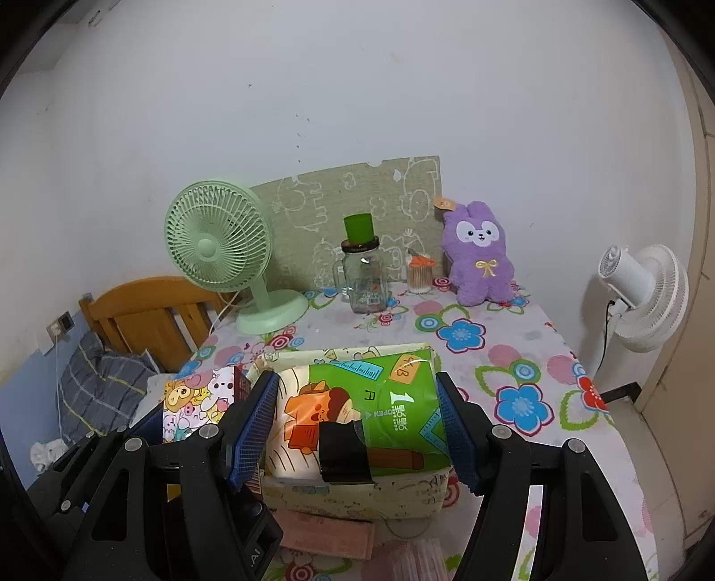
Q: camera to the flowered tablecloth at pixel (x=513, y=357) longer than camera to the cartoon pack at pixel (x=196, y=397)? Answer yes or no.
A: Yes.
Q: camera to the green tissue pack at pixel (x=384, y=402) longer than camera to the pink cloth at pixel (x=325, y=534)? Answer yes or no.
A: No.
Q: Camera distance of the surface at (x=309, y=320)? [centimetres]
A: 56.0 cm.
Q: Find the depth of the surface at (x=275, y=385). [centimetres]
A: 11.0 cm.
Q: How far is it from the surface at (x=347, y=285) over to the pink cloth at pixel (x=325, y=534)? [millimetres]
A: 422 mm.
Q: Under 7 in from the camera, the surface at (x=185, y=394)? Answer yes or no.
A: Yes.
